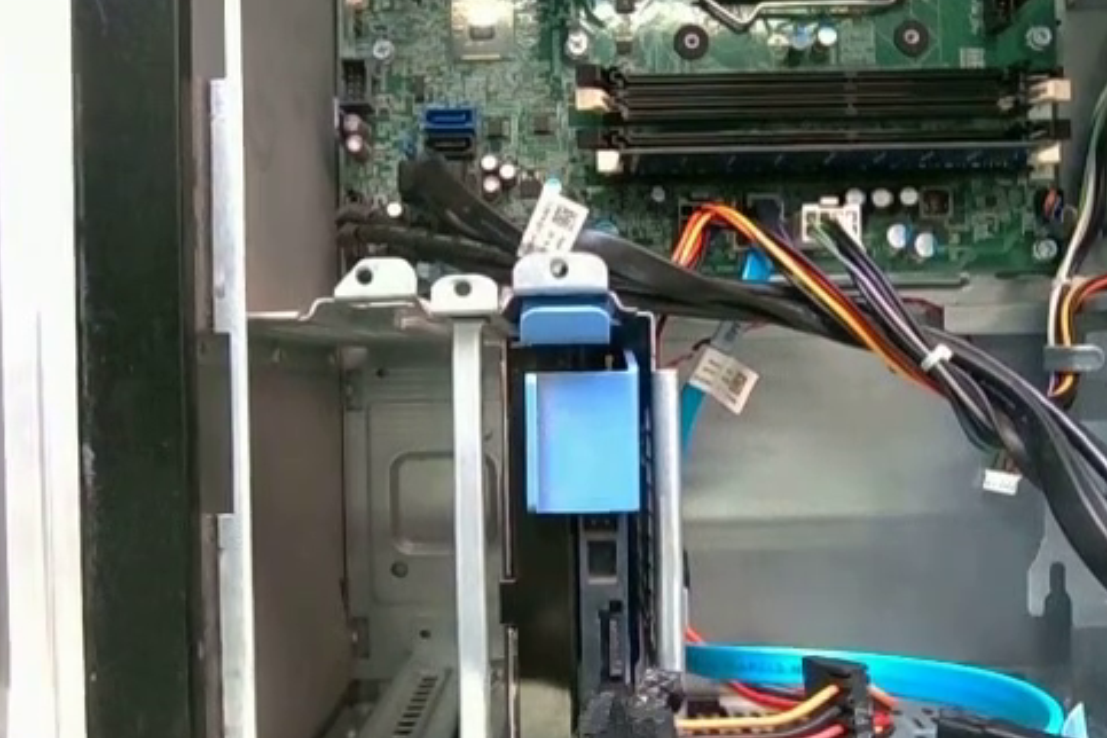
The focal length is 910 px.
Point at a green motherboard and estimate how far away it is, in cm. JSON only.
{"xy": [448, 28], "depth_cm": 31.0}
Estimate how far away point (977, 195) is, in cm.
30.9
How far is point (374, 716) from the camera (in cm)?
27.1
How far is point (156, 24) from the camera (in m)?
0.153
